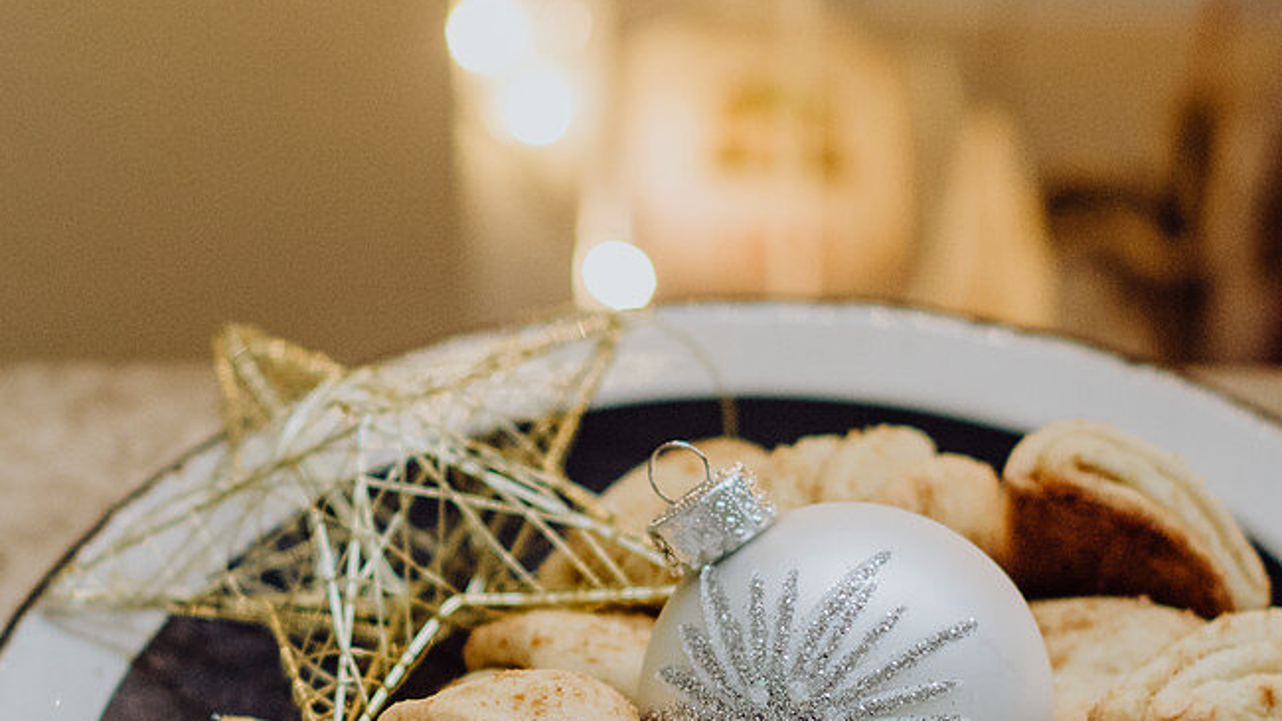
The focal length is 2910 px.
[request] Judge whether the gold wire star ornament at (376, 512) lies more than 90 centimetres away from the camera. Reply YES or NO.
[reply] NO
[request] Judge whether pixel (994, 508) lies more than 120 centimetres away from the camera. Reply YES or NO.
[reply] NO
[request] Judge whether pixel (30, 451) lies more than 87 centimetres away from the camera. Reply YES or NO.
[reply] NO
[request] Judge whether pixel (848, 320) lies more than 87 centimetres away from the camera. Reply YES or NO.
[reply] NO
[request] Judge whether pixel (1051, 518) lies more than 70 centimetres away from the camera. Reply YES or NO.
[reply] NO
